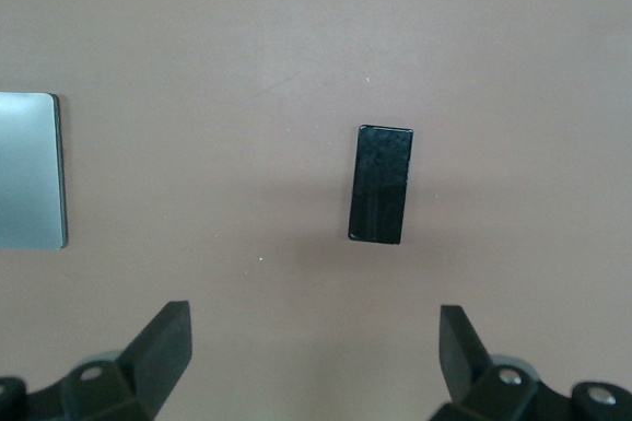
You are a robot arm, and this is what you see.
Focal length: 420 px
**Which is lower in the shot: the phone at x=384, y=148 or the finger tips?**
the finger tips

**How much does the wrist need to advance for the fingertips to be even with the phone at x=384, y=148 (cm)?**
39.9

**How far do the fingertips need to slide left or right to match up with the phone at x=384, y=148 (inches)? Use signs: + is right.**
2.5

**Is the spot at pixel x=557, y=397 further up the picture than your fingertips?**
no

